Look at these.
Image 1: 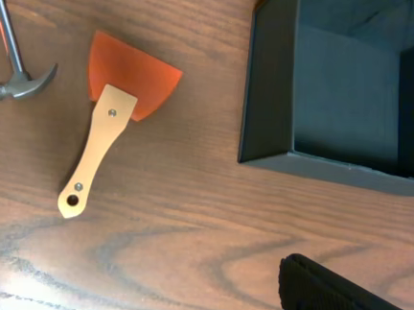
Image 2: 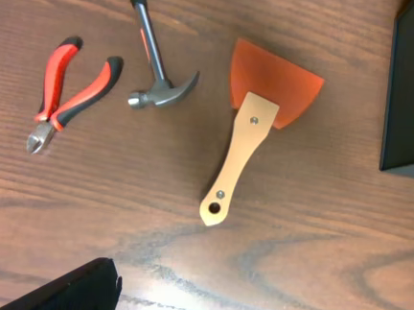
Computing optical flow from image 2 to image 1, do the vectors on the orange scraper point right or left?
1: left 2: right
1
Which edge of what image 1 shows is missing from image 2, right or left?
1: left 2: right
2
